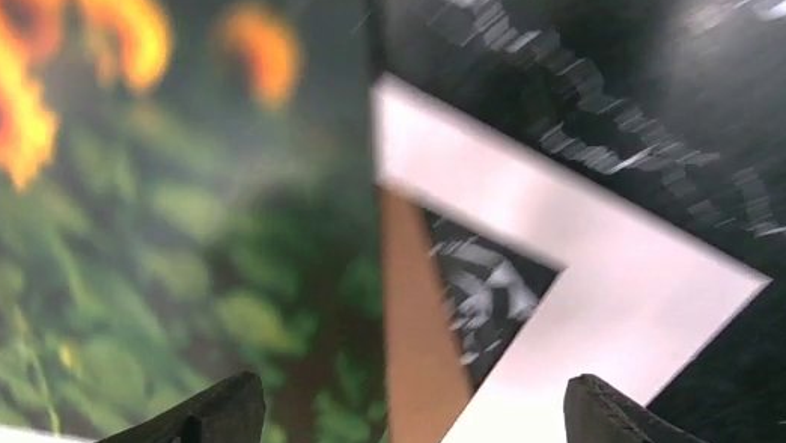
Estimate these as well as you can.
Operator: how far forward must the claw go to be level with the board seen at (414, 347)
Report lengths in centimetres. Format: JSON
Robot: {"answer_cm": 4.9}
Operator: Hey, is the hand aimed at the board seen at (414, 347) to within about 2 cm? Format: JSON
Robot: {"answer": false}
